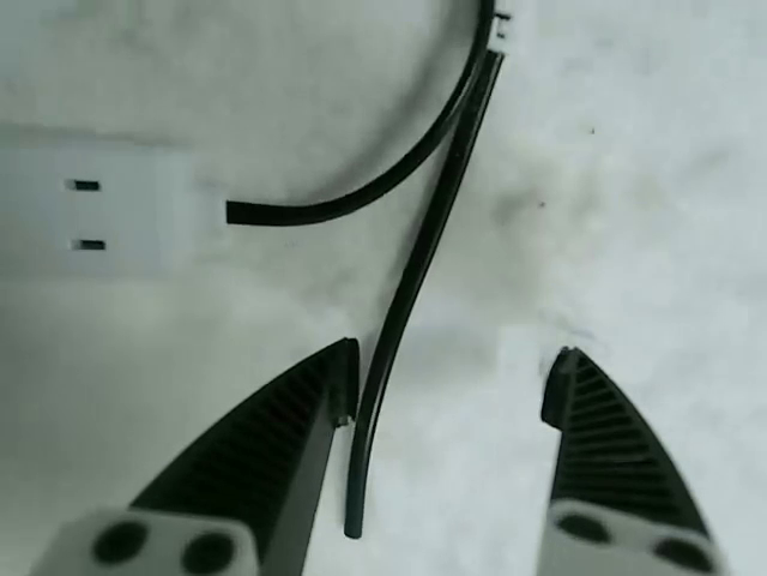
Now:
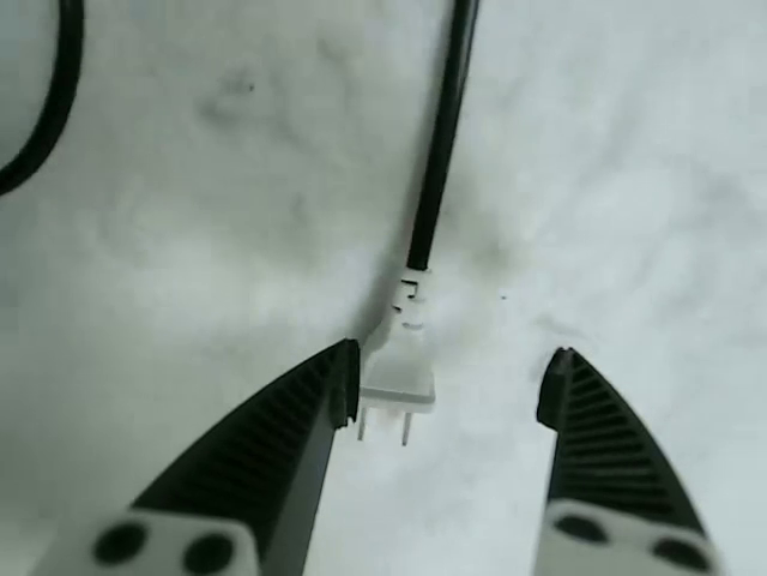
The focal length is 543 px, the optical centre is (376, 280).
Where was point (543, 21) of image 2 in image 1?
out of view
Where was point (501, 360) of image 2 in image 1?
hidden
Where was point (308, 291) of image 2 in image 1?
[515, 409]
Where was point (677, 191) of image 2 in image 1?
out of view
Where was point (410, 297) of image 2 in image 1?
hidden
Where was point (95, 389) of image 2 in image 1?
hidden
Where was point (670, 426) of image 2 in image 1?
out of view
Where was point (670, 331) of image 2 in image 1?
out of view
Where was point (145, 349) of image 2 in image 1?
hidden
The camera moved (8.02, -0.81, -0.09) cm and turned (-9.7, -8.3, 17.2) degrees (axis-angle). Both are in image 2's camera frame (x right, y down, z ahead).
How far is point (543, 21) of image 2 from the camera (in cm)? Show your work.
Same point in image 1: out of view, so can't triangulate
Depth by eye ≈ 11.7 cm
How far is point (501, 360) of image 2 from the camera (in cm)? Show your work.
Same point in image 1: hidden, so can't triangulate
Depth by eye ≈ 14.9 cm
